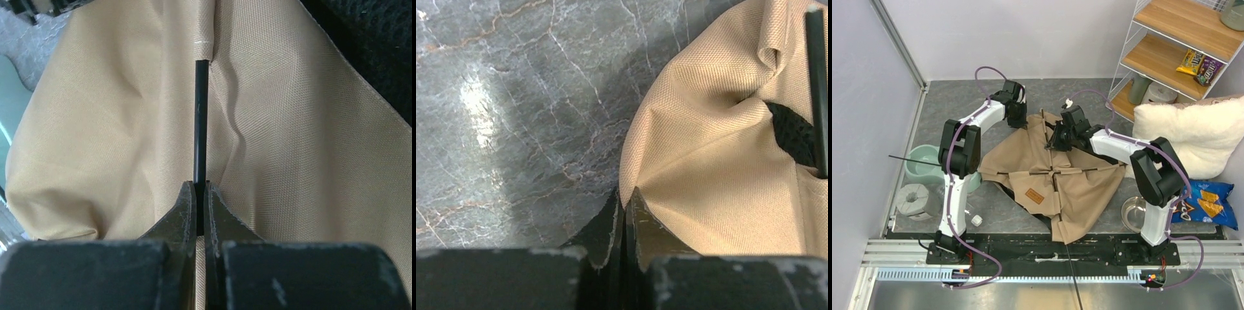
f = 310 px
The surface at (445, 116) lies at a distance from the tan fabric located at (722, 175) of about 11.7 cm.
The scene depth at the tan fabric located at (722, 175) is 13.6 cm.
A straight line from the surface at (482, 220) to the surface at (658, 115) would be 9.2 cm long.
The surface at (482, 220) lies at roughly 14.1 cm from the camera.
The vector from the surface at (585, 200) to the surface at (513, 191) has a length of 3.3 cm.
The estimated distance from the surface at (804, 131) to the surface at (708, 2) is 7.0 cm.
The surface at (513, 191) lies at roughly 14.0 cm from the camera.
